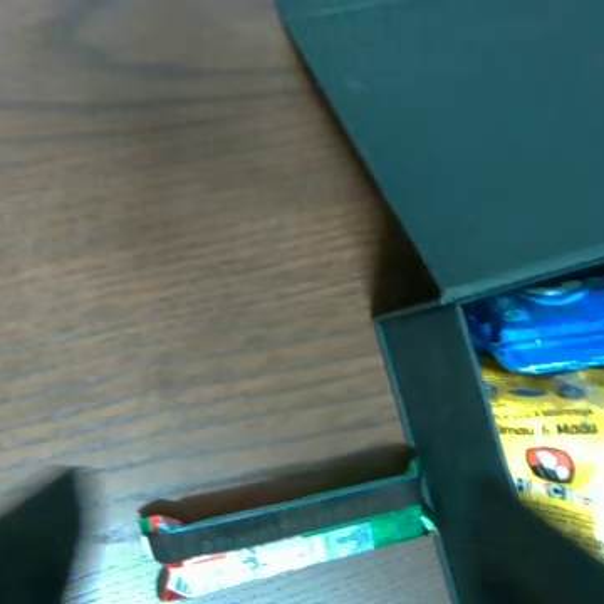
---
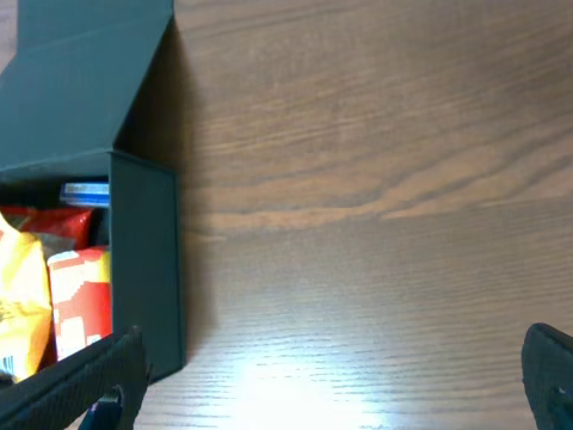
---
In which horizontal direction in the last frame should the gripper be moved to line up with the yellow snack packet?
Left
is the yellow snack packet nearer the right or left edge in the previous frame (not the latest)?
Right
